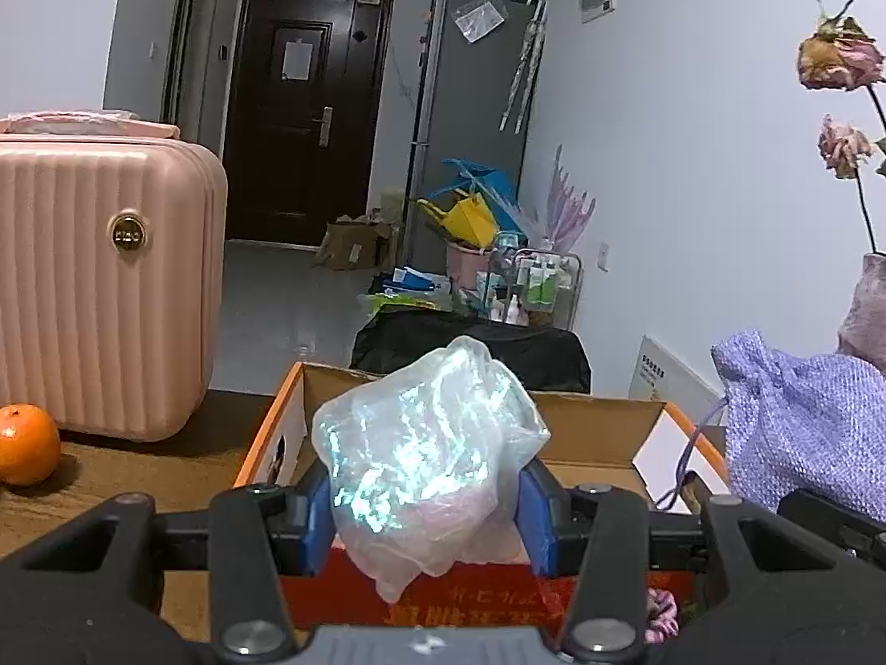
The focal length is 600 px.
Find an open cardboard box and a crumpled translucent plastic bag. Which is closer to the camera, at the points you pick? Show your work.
Open cardboard box: pixel (603, 433), depth ≈ 51.4 cm
Crumpled translucent plastic bag: pixel (425, 461), depth ≈ 12.9 cm
Comparison: 12.9 < 51.4
Closer: crumpled translucent plastic bag
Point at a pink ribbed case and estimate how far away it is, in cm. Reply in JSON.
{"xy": [49, 283], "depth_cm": 38.0}
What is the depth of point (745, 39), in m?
1.127
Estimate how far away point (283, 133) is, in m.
4.500
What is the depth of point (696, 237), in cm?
134.9
